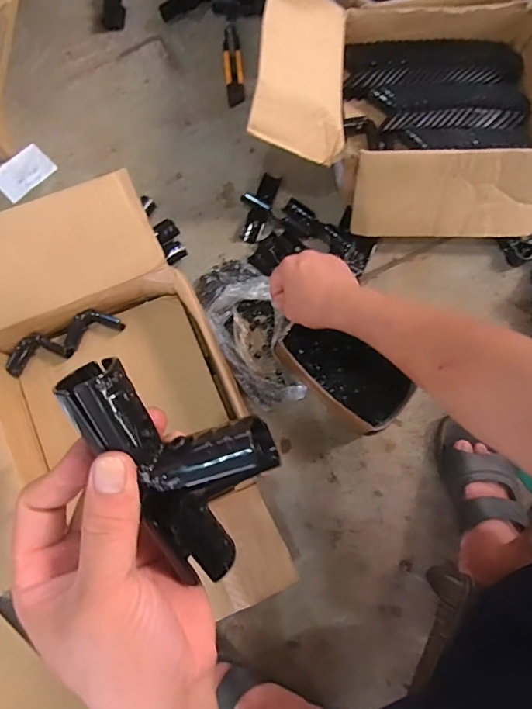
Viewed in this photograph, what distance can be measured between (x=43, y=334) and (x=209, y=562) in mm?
557

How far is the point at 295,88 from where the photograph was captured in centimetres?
66.7

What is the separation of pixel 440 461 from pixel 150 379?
18.18 inches

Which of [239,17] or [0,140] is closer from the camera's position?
[0,140]

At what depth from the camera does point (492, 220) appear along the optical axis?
2.482 feet

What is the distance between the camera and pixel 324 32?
71.6cm

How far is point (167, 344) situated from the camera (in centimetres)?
71.5

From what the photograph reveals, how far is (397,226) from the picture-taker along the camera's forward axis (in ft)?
2.485

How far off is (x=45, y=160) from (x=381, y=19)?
0.619m

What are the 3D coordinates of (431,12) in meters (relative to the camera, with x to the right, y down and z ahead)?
(0.274, -0.565, 0.778)

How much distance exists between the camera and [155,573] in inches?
10.29

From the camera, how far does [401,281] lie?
79.7 cm

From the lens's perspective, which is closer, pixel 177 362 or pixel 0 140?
pixel 177 362

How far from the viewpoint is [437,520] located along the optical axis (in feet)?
2.367

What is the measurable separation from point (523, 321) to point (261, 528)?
0.556m

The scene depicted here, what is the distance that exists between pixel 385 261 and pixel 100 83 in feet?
2.019

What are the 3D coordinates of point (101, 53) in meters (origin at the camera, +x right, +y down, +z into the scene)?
(-0.307, -0.564, 0.880)

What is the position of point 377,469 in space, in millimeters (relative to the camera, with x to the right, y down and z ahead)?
(173, 179, 730)

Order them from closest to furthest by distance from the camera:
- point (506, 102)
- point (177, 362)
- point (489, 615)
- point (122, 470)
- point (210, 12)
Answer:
1. point (122, 470)
2. point (489, 615)
3. point (177, 362)
4. point (506, 102)
5. point (210, 12)

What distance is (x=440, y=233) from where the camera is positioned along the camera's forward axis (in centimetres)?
77.2

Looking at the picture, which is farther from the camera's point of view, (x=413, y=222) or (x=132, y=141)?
(x=132, y=141)

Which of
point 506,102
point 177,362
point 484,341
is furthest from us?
point 506,102

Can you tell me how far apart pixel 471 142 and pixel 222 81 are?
1.482ft
